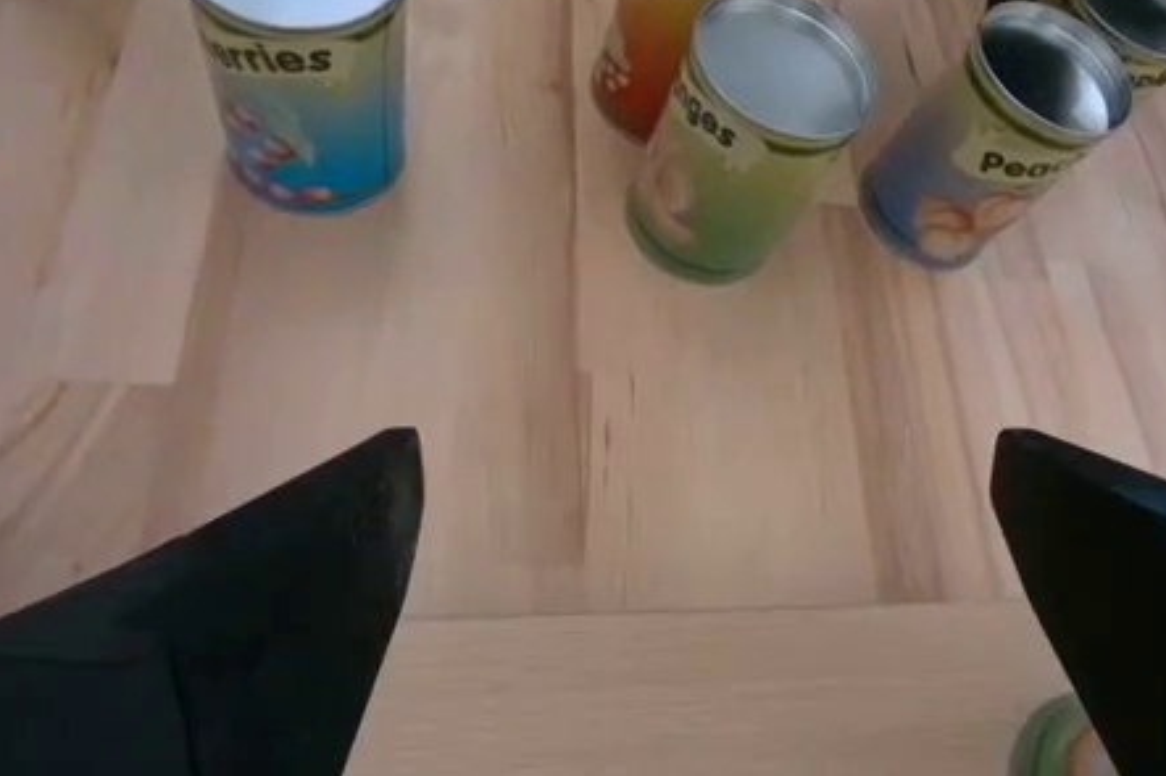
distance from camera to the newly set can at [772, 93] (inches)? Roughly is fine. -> Approx. 11 inches
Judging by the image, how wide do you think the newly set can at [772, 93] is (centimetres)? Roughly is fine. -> Approx. 6 centimetres
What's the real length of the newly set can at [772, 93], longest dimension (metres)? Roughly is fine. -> Approx. 0.11 metres
